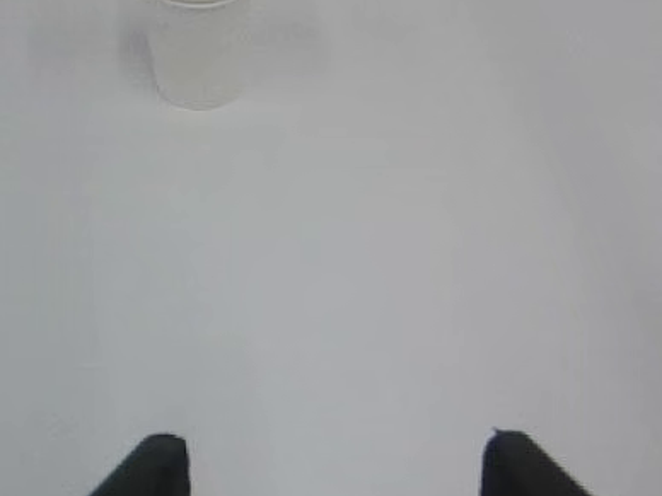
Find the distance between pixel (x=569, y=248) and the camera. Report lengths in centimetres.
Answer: Estimated at 47.1 centimetres.
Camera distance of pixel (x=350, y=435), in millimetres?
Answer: I'd estimate 382 millimetres.
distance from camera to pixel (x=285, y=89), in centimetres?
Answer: Roughly 53.3 centimetres from the viewpoint.
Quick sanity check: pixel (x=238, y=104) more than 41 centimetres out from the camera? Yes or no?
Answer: yes
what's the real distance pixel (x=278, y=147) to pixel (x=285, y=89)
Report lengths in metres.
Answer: It's about 0.052 metres.
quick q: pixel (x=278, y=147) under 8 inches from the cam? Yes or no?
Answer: no
